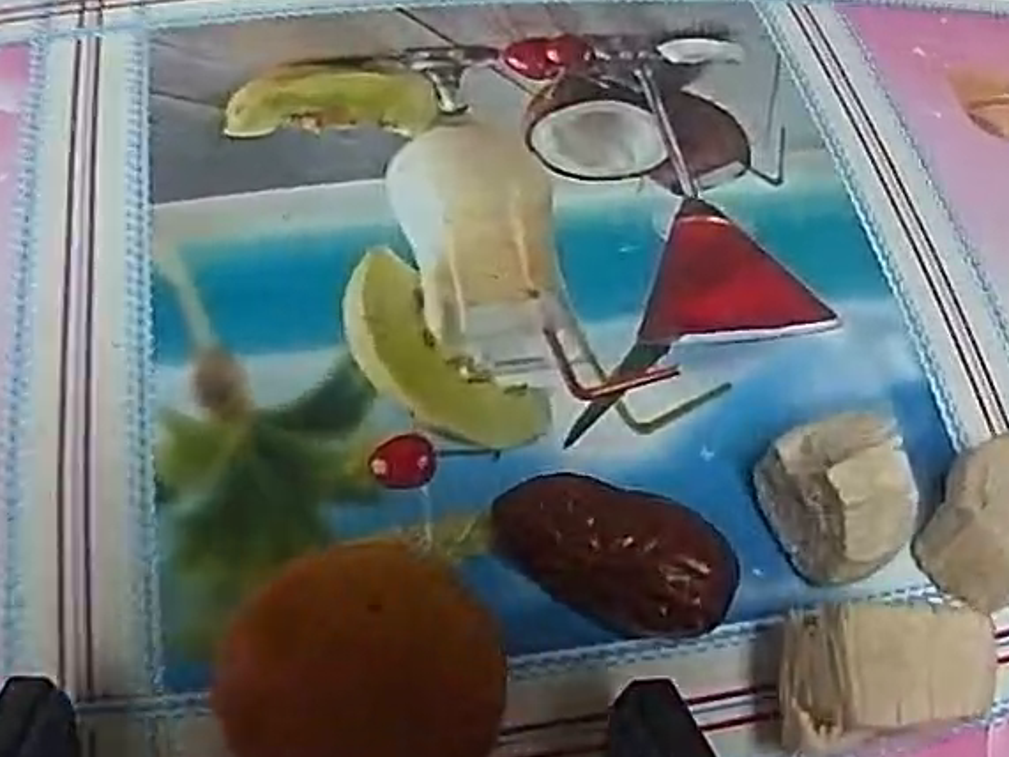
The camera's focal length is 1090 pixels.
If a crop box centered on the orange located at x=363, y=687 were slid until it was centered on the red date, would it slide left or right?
right
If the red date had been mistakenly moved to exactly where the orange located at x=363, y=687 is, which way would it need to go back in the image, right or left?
right
